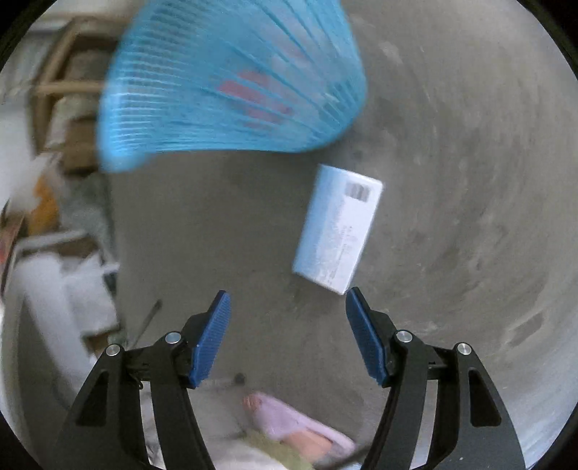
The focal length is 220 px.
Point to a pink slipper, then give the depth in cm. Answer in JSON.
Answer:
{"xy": [289, 423], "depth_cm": 31.0}

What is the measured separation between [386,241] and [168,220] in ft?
1.50

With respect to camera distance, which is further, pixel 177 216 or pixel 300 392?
pixel 177 216

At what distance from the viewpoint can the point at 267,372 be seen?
0.37 meters

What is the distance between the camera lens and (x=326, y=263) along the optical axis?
0.27 metres

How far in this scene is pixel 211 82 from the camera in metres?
0.07

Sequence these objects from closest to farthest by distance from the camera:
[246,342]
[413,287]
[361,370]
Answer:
[413,287] < [361,370] < [246,342]

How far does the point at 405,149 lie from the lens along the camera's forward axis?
0.663ft

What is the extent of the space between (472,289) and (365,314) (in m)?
0.20

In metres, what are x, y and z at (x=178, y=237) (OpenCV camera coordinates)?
(-0.241, -0.002, 0.454)

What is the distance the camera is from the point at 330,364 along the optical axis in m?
0.30

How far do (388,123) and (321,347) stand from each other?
315 millimetres

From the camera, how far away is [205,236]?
0.40 meters

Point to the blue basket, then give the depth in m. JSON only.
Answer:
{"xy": [231, 83], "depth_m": 0.079}

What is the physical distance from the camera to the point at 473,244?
17.7 cm

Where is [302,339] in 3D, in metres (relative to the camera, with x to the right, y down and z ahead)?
(0.024, 0.157, 0.321)

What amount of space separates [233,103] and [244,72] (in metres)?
0.02

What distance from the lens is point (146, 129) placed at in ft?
0.23

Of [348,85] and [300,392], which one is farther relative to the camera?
[300,392]
